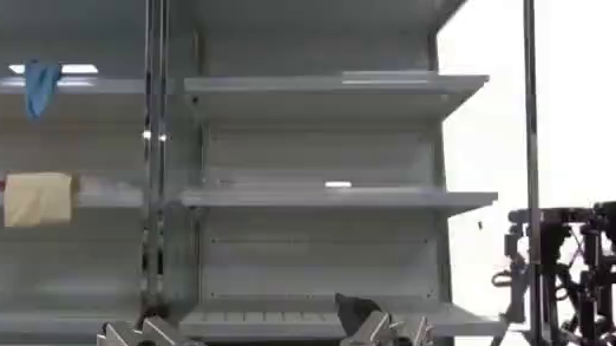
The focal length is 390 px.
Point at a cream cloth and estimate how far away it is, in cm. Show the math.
Pixel: (37, 191)
Endpoints: (5, 199), (71, 199)
Size in pixels = 71 − 5 = 66 px
True size ≈ 19.3 cm
Distance from the camera = focal length × true size / size in pixels = 390 × 19.3 / 66 = 114.0 cm
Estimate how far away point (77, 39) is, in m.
1.582
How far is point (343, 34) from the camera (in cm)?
152.7
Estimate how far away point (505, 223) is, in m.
1.432
